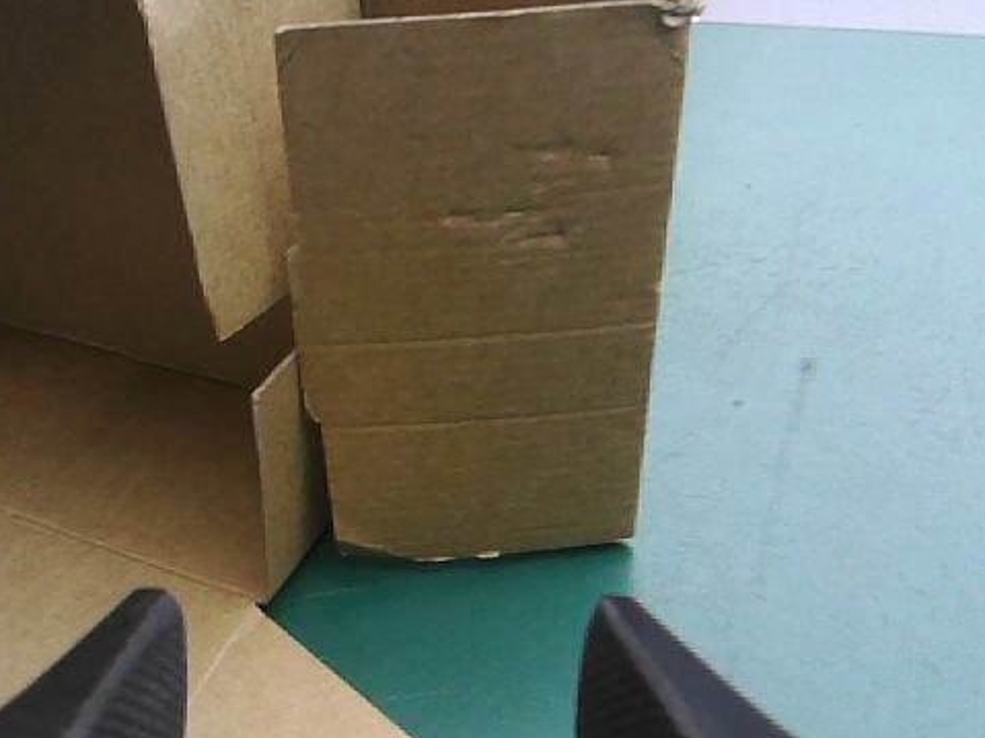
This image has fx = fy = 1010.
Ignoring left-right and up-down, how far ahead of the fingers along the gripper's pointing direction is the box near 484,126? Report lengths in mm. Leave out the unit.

163

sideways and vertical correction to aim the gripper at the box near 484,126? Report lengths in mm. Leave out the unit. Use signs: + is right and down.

(27, -46)

